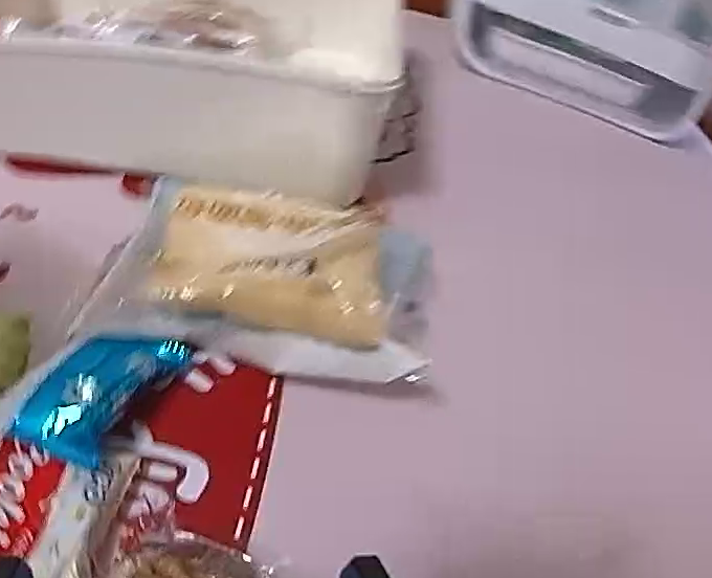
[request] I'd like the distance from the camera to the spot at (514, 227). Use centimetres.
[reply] about 40.0 cm
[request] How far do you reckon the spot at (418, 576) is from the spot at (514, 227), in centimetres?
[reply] about 24.2 cm
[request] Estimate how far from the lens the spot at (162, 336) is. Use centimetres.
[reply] about 25.2 cm
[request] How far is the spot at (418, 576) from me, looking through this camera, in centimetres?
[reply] about 22.1 cm
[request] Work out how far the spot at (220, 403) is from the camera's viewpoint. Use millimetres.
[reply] about 254 mm
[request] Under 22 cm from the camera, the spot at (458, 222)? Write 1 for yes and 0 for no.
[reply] 0
